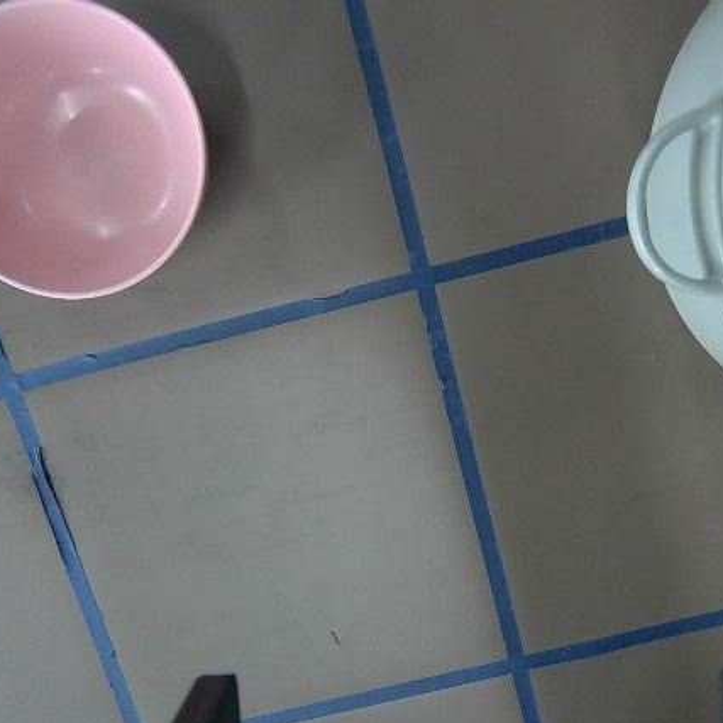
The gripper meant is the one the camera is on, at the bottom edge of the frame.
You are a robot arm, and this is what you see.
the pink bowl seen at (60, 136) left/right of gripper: Left.
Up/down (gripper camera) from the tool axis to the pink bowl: Up.
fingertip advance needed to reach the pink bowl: 10.2 inches.
